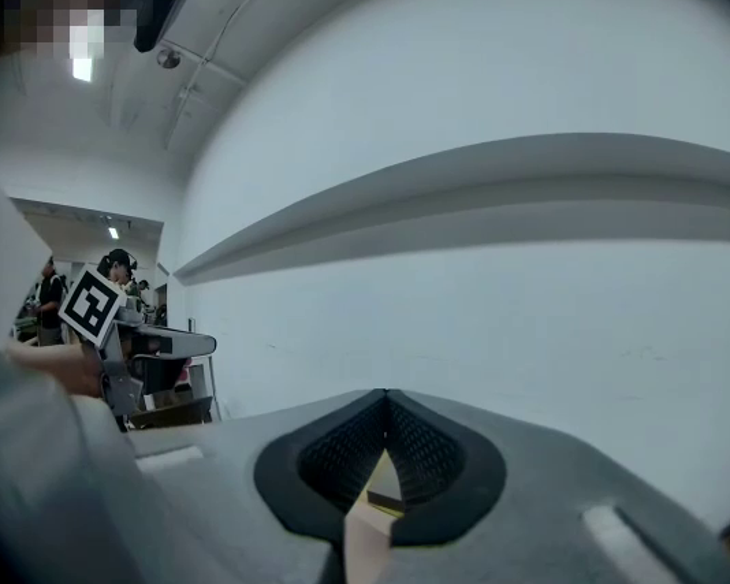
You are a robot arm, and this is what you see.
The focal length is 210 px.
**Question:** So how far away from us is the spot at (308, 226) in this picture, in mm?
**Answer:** Maybe 763 millimetres.

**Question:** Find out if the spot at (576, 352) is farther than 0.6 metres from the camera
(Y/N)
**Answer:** N.

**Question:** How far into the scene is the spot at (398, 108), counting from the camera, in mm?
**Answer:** It's 379 millimetres away.

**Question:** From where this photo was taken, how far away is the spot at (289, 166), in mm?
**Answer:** Somewhere near 602 millimetres.

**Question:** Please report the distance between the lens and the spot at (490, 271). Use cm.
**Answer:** I'd estimate 40.9 centimetres.

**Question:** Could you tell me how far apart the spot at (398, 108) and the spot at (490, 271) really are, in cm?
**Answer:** Roughly 43.5 centimetres.

